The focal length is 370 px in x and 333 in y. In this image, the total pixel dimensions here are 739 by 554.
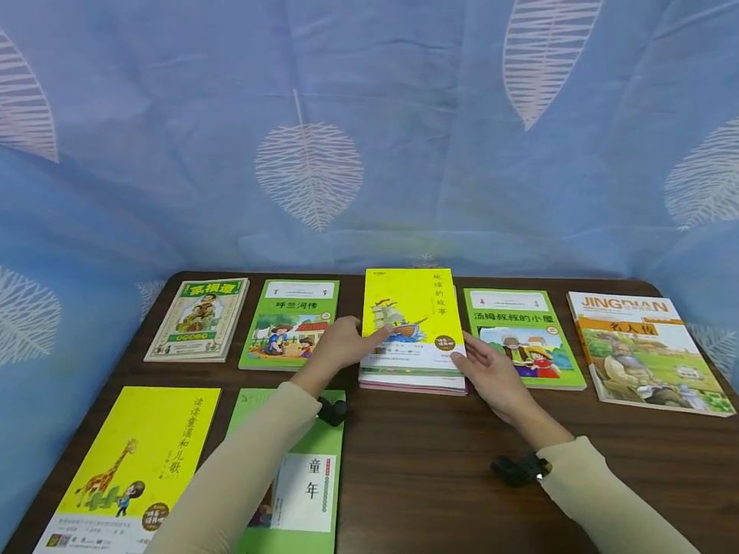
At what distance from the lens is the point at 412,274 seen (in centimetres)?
72.6

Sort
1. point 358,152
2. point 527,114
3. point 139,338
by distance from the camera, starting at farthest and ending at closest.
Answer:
1. point 139,338
2. point 358,152
3. point 527,114

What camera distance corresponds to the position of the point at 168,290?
2.423 feet

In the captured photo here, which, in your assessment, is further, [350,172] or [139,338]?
[139,338]

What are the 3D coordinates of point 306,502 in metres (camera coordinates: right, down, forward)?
(-0.079, 0.312, 0.453)

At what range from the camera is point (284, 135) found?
50.5 centimetres

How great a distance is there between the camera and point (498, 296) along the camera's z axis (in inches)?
28.40

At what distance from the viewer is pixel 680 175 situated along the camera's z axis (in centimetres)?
57.5

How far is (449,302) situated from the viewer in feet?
2.191

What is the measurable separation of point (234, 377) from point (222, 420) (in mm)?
77

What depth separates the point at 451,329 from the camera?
62.0 centimetres

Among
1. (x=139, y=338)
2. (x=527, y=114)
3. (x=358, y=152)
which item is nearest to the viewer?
(x=527, y=114)

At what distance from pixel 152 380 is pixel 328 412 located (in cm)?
32.8

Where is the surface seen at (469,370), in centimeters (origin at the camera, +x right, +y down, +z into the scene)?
(14.4, 15.0, 54.2)

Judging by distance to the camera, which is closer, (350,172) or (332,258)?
(350,172)

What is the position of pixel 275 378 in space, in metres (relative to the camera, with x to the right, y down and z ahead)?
(-0.153, 0.184, 0.589)

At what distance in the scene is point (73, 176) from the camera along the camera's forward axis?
46.4 cm

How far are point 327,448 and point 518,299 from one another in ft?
1.502

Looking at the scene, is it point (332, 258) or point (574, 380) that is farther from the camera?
point (332, 258)

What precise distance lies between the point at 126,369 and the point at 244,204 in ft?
1.233

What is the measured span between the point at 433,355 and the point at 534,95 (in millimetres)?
412

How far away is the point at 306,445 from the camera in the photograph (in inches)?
19.88

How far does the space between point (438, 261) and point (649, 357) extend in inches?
14.95
